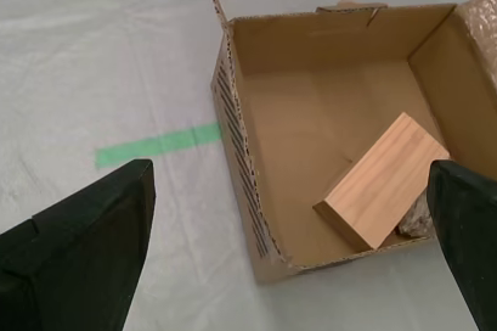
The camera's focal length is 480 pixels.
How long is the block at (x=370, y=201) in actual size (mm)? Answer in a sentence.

I make the block at (x=370, y=201) about 125 mm.

